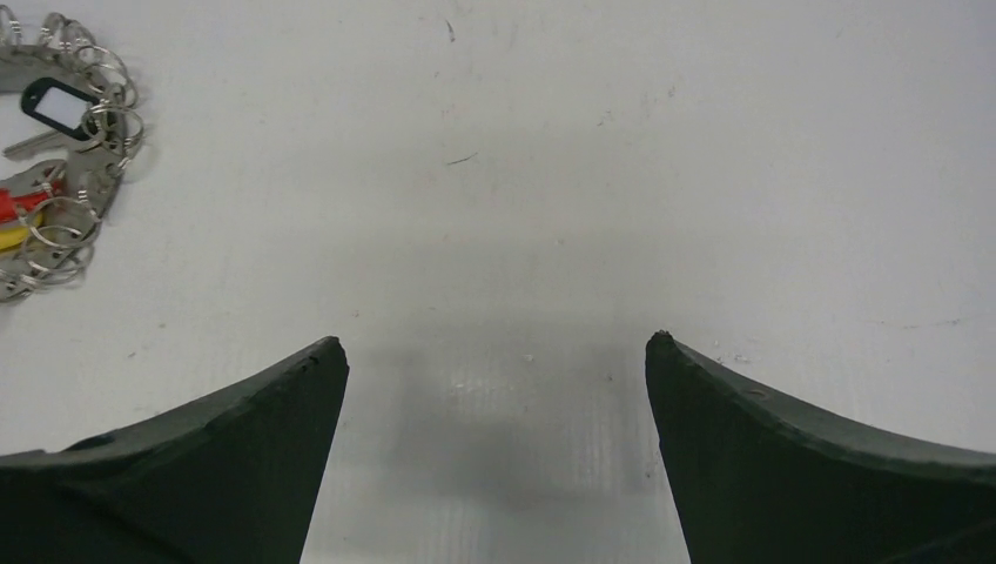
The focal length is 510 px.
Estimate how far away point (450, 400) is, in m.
0.192
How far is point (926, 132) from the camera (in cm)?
20.0
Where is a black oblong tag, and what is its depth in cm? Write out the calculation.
Position in the image: (56, 105)
Endpoints: (51, 127), (69, 85)
Size in the image = sqrt((69 - 51)^2 + (127 - 85)^2) = 46 px
Actual size ≈ 2.3 cm
Depth = focal length * actual size / size in the image = 510 * 2.3 / 46 = 25.5 cm
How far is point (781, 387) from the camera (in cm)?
18.1
